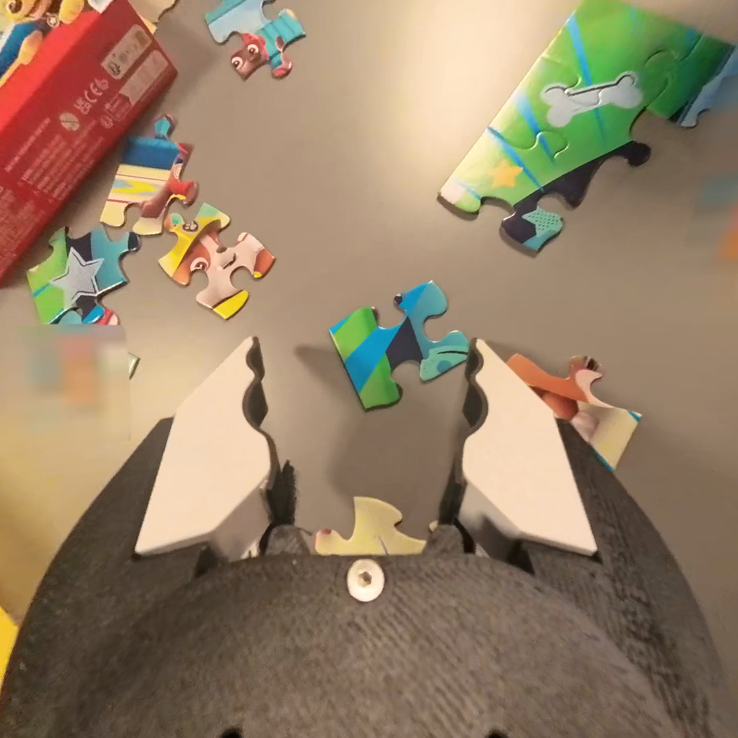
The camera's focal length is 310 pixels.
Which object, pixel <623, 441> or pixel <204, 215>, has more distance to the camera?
pixel <204, 215>
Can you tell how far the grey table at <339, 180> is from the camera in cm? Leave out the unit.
17.1
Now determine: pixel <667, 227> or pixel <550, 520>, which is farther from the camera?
pixel <667, 227>
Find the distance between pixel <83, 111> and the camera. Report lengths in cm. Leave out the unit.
17.4
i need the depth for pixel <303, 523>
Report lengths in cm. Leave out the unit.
15.3
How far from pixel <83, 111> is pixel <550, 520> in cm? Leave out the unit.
28.6
